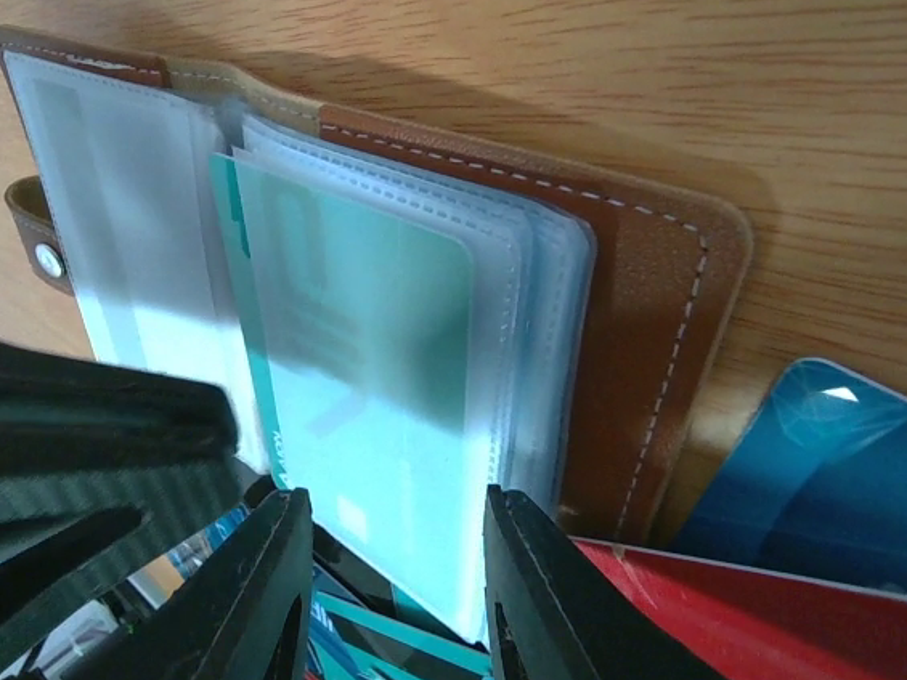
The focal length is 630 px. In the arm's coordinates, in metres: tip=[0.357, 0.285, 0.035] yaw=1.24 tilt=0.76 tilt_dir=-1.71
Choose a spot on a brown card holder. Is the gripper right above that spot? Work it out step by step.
Brown card holder: pixel (675, 246)
Going straight down, the gripper lands at: (449, 475)
Error right in the picture ≈ 0.023 m
Error up in the picture ≈ 0.047 m
Picture right, in the arm's axes = (cos(yaw), sin(yaw)) = (cos(1.24), sin(1.24)) = (0.325, 0.946)
Picture up, in the arm's axes = (-sin(yaw), cos(yaw)) = (-0.946, 0.325)
Move = error right × picture right + error up × picture up = 0.023 × (0.325, 0.946) + 0.047 × (-0.946, 0.325) = (-0.037, 0.037) m
New position = tip + move = (0.357, 0.285) + (-0.037, 0.037) = (0.320, 0.322) m
Length of the move = √((-0.037)² + 0.037²) = 0.052 m
Lined up (within 0.02 m)? 0.052 ≥ 0.02, so no
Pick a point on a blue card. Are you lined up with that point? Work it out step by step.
Blue card: pixel (809, 499)
Going straight down, the gripper lands at: (449, 475)
Error right in the picture ≈ 0.044 m
Error up in the picture ≈ 0.023 m, ignoring height (the point only appears below the landing spot because of the viewpoint)
Picture right, in the arm's axes = (cos(yaw), sin(yaw)) = (cos(1.24), sin(1.24)) = (0.325, 0.946)
Picture up, in the arm's axes = (-sin(yaw), cos(yaw)) = (-0.946, 0.325)
Move = error right × picture right + error up × picture up = 0.044 × (0.325, 0.946) + 0.023 × (-0.946, 0.325) = (-0.007, 0.049) m
New position = tip + move = (0.357, 0.285) + (-0.007, 0.049) = (0.350, 0.334) m
Length of the move = √((-0.007)² + 0.049²) = 0.049 m
Lined up (within 0.02 m)? 0.049 ≥ 0.02, so no
